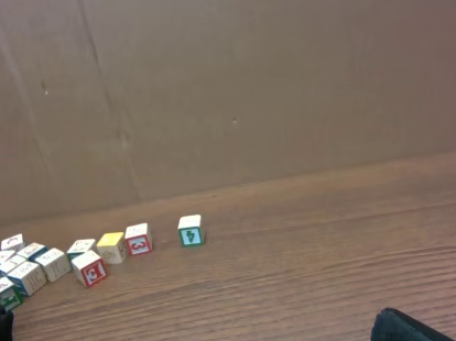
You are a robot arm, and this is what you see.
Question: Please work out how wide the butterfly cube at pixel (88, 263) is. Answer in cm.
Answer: The span of the butterfly cube at pixel (88, 263) from edge to edge is 3.5 centimeters.

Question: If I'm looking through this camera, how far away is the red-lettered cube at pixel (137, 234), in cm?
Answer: In camera coordinates, the red-lettered cube at pixel (137, 234) has a depth of 48.1 centimeters.

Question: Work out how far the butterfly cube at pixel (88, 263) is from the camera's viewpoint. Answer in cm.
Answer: From where the picture was taken, the butterfly cube at pixel (88, 263) is about 43.8 centimeters away.

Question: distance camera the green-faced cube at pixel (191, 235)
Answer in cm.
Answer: The camera is separated from the green-faced cube at pixel (191, 235) by 47.8 centimeters.

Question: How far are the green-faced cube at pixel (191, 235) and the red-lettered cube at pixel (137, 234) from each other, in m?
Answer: Straight-line distance, the green-faced cube at pixel (191, 235) to the red-lettered cube at pixel (137, 234): 0.073 meters.

